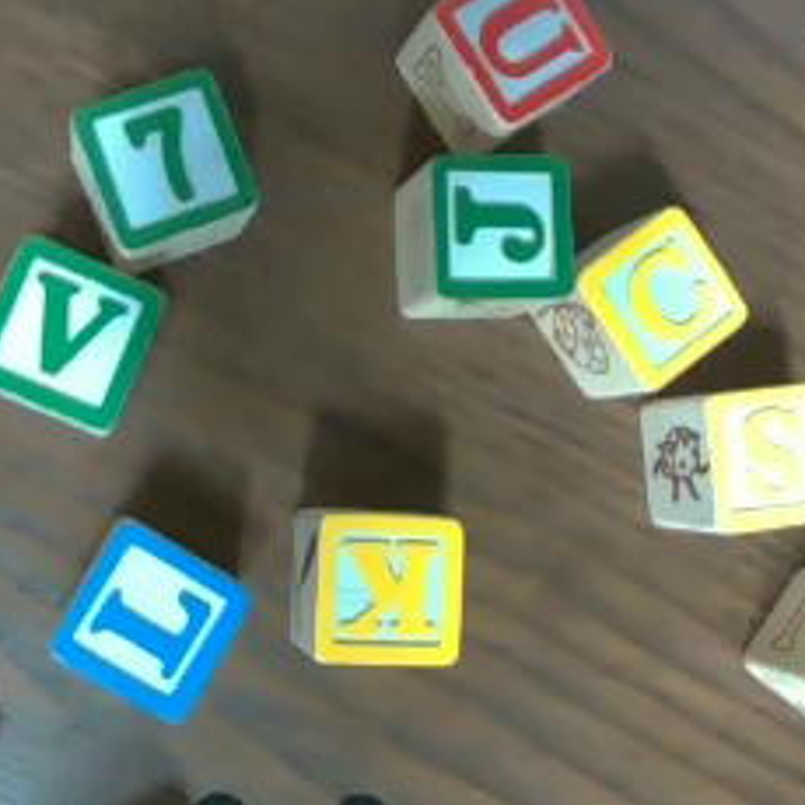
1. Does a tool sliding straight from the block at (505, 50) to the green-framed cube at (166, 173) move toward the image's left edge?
yes
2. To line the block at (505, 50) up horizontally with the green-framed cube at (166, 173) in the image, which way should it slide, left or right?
left
